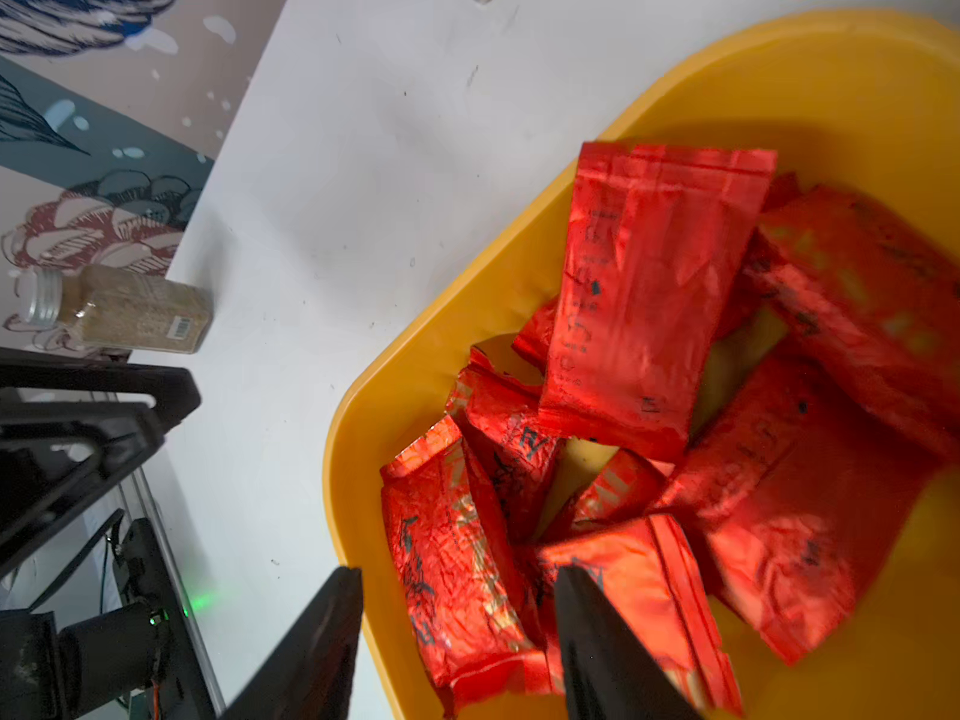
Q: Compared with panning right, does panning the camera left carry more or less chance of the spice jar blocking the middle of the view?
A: More.
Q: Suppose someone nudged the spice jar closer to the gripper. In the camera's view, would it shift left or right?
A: Right.
